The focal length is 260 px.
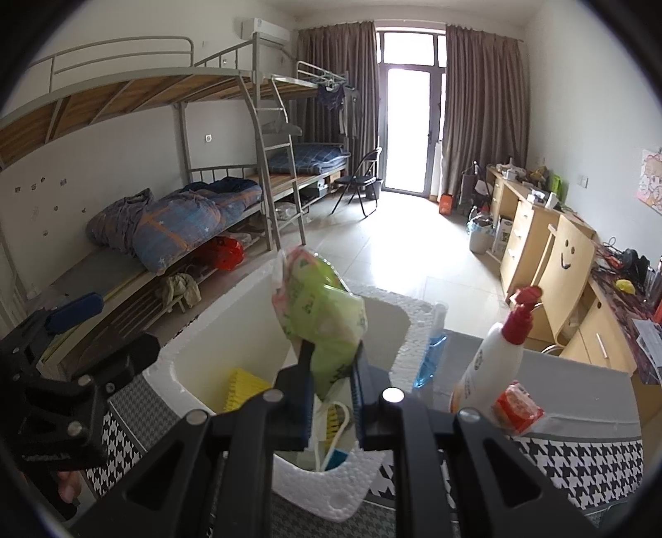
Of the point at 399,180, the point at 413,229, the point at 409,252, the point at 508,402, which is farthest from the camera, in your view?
the point at 399,180

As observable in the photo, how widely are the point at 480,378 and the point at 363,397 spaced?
176 mm

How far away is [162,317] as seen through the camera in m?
1.395

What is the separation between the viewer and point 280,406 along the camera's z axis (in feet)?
0.240

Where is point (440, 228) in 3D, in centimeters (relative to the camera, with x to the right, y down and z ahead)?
(117.9, -57.5, 251.7)

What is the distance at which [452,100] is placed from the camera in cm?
235.5

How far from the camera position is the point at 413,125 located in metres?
2.888

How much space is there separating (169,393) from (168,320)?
1583mm

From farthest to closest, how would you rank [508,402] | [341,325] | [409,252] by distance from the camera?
[409,252] > [508,402] > [341,325]

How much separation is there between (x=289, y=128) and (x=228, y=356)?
188.0cm

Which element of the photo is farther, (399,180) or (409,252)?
(399,180)

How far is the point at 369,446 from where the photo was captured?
0.066 m

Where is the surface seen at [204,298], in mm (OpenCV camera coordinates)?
(-868, 113, 1578)

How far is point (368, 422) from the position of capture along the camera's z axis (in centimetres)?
7.1

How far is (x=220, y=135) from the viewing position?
2275 mm

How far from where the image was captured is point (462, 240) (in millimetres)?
2302

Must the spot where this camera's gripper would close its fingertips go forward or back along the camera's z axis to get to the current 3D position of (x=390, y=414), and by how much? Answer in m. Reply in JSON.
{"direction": "back", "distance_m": 0.057}

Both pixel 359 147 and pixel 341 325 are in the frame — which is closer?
pixel 341 325

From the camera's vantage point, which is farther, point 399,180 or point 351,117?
point 399,180

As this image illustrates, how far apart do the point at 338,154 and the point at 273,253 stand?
5.987 feet

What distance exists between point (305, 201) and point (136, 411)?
279.7 cm

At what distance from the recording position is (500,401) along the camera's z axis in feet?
0.818

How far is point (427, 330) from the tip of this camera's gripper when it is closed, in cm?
8.8

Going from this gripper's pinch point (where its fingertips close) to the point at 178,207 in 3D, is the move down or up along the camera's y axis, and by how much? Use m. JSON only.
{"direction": "up", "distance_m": 0.426}

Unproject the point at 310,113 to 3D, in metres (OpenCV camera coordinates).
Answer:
(-0.317, -2.508, 3.170)

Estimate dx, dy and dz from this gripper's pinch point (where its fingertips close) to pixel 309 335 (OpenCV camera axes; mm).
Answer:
(-10, -14, -24)

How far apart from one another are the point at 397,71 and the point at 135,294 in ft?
12.860
